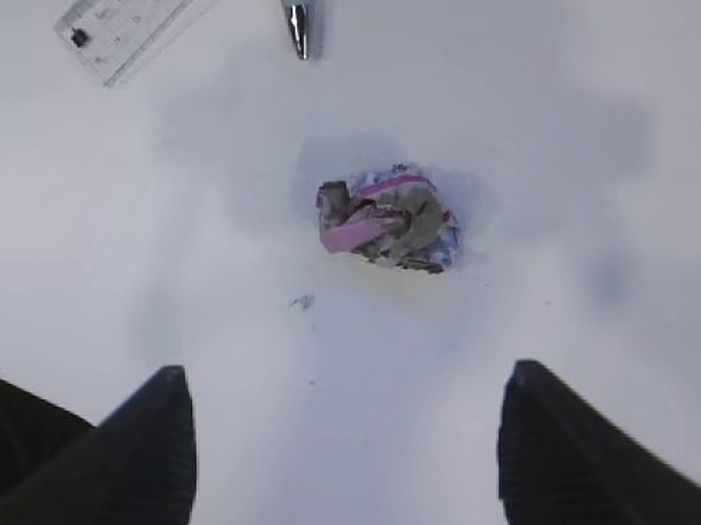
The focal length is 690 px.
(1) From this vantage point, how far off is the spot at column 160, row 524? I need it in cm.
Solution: 10.1 cm.
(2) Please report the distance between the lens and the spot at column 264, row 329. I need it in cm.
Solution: 24.1 cm.
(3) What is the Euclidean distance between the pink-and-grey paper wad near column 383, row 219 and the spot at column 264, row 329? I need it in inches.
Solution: 2.4 in.
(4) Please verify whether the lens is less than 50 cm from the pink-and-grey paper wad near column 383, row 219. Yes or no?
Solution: Yes.
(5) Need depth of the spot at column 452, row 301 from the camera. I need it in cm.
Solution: 23.3 cm.
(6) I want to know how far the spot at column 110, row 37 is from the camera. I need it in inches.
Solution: 9.2 in.
